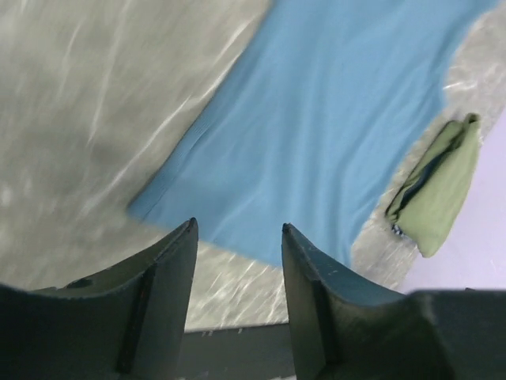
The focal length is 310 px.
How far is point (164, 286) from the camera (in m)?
0.09
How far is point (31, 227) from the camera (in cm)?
20.2
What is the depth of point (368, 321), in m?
0.05
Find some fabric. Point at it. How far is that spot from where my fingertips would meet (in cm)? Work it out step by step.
Where the fingertips would meet: pixel (239, 228), depth ≈ 14.9 cm
Fabric: pixel (422, 213), depth ≈ 54.6 cm
Ahead = object depth - fingertip depth = 54.6 - 14.9 = 39.7 cm
Right of the fingertips ≈ 30.9 cm
Down from the fingertips ≈ 2.0 cm
Straight-line distance = sqrt(ahead^2 + right^2 + down^2) = sqrt(39.7^2 + 30.9^2 + 2.0^2) = 50.3 cm
